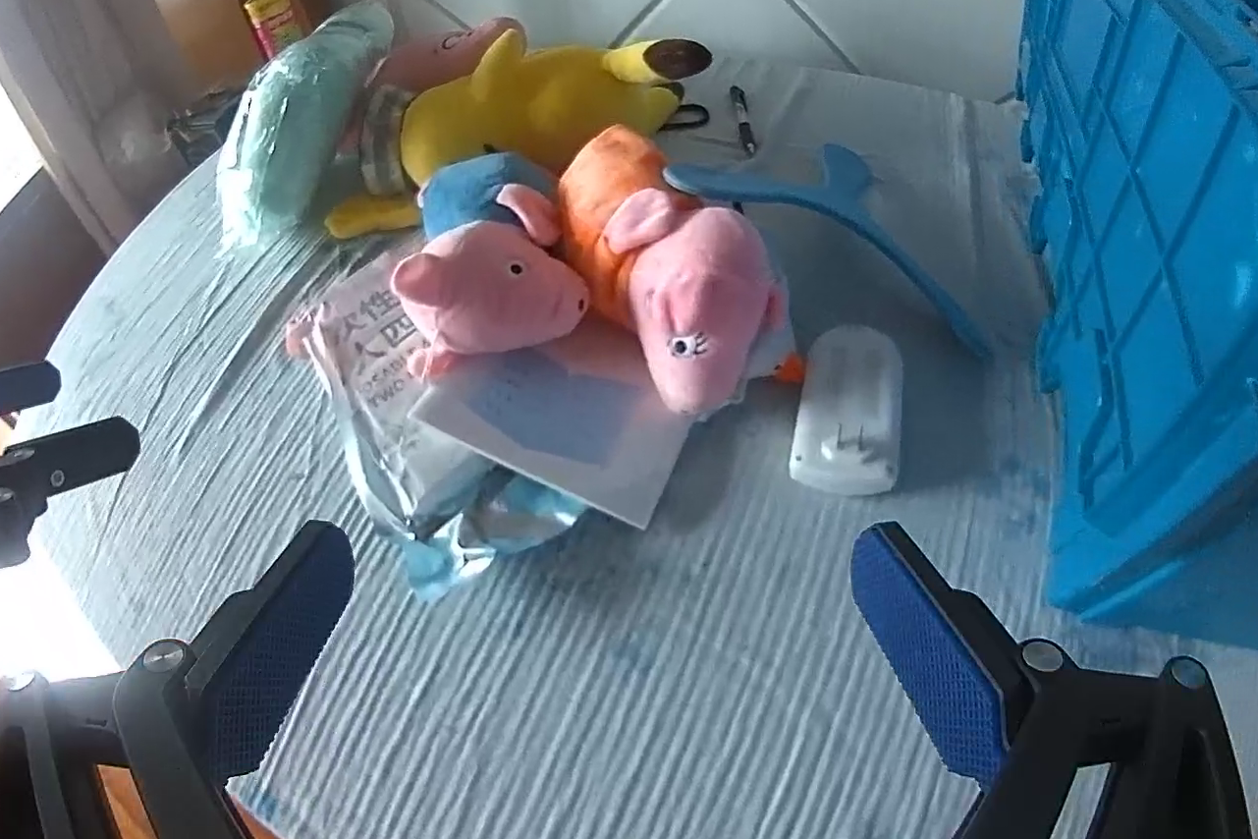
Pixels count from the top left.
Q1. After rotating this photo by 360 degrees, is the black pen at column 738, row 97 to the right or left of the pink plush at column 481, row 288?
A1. right

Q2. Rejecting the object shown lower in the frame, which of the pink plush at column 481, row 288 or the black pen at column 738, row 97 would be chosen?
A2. the black pen

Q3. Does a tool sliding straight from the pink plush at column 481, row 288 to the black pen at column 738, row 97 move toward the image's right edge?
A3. yes

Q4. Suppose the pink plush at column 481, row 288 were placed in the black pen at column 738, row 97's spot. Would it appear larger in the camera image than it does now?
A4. no

